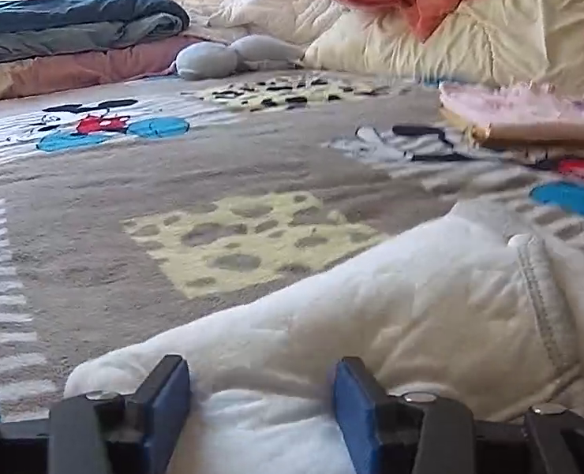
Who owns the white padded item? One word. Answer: Unknown
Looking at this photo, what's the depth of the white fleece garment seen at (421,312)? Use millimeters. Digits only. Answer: 156
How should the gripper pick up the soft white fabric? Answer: Pinch a fold gently, then lift slowly.
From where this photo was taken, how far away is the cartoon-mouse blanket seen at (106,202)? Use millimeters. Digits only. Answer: 433
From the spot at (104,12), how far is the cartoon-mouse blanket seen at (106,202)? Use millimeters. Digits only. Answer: 946
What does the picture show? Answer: A two-fingered gripper is over a white padded fabric item on a patterned blanket, with bedding piled in the background.
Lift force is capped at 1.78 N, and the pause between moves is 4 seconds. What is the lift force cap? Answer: The lift force is capped at 1.78 N.
